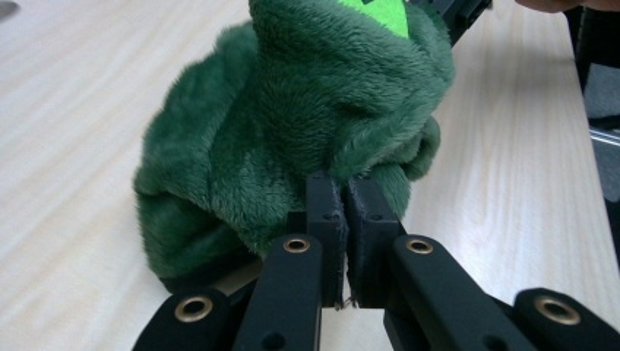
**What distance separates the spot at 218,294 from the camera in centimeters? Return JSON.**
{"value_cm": 6.1}

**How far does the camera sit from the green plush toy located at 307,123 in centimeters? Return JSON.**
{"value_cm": 11.2}

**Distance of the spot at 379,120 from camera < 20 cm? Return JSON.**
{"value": true}

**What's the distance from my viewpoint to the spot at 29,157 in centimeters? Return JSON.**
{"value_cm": 19.5}

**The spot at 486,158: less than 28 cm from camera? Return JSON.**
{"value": true}

